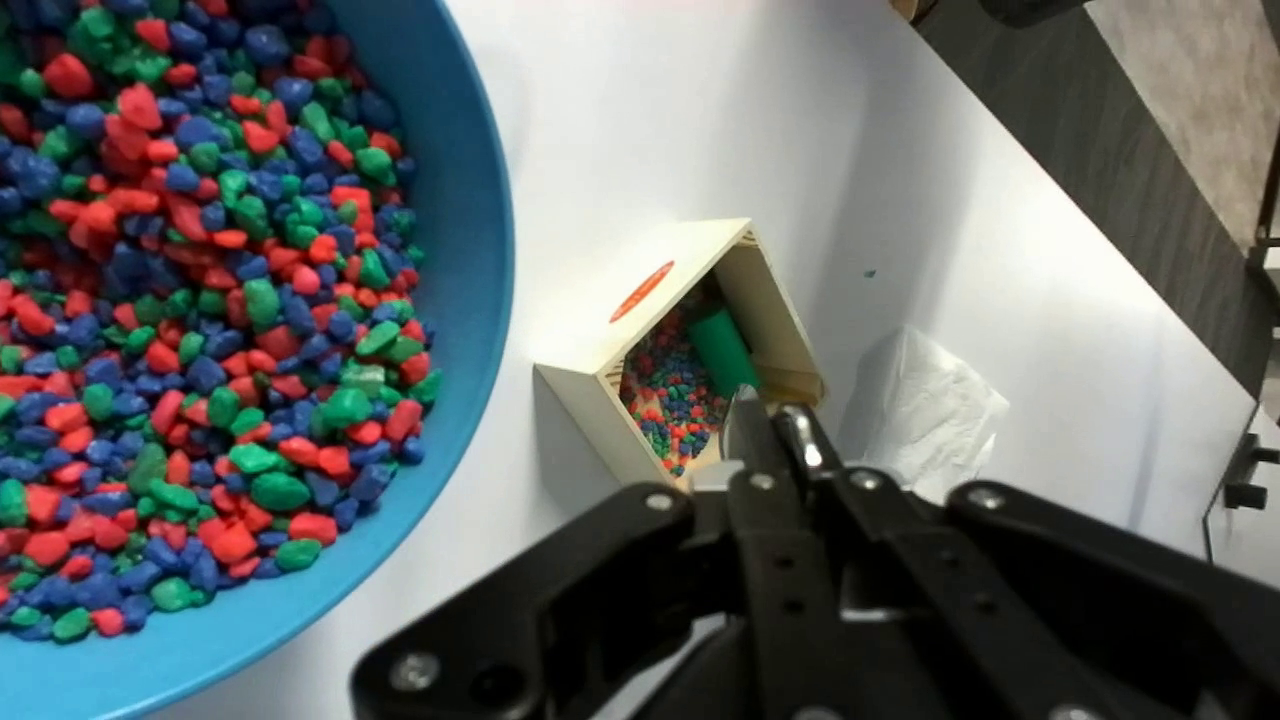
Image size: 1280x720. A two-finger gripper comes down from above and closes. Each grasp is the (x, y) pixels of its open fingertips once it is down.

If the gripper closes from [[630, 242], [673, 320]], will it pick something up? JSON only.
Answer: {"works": true}

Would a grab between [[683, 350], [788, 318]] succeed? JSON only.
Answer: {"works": true}

